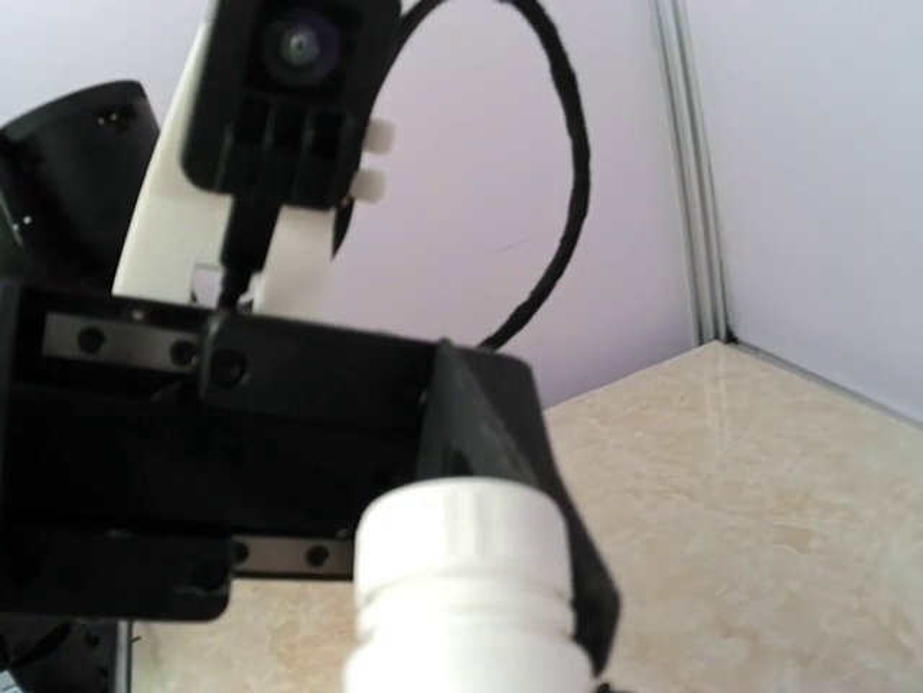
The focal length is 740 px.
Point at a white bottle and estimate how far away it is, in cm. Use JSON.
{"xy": [463, 559], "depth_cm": 8.7}
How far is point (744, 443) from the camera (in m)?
0.655
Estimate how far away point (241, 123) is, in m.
0.136
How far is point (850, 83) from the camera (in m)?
0.597
